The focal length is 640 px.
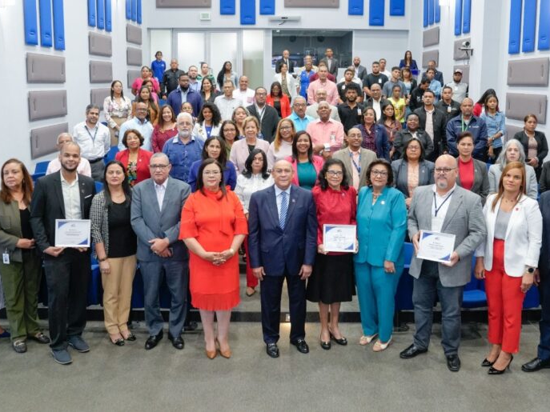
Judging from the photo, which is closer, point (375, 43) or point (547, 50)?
point (547, 50)

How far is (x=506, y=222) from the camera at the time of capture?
166 inches

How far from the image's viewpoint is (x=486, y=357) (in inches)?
185

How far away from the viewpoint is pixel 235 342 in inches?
199

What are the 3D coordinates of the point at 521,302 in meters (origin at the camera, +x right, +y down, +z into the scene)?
(1.67, 0.65, 4.28)

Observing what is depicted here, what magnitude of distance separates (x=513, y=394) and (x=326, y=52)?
11.1 m

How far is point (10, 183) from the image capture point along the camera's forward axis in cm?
461

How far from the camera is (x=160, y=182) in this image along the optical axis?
4728mm

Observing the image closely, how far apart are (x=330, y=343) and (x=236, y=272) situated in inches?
37.4

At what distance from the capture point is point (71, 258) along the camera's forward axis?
15.2 feet

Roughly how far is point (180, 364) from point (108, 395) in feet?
2.10

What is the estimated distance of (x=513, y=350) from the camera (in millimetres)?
4324

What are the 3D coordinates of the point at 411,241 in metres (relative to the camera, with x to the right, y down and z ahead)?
(1.05, 0.27, 4.87)

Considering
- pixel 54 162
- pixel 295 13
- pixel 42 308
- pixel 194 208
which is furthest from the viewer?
pixel 295 13

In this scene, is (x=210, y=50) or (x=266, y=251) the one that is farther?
(x=210, y=50)

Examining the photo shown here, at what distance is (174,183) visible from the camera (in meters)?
4.76

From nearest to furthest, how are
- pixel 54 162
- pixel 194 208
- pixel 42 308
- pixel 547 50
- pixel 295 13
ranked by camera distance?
pixel 194 208
pixel 42 308
pixel 54 162
pixel 547 50
pixel 295 13

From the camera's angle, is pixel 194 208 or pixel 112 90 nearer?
pixel 194 208

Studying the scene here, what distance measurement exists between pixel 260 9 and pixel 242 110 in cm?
888

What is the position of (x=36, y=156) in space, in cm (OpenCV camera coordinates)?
(-314, -65, 841)

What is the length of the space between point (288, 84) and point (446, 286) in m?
8.25

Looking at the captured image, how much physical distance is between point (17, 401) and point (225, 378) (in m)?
1.34

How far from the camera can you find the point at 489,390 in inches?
165
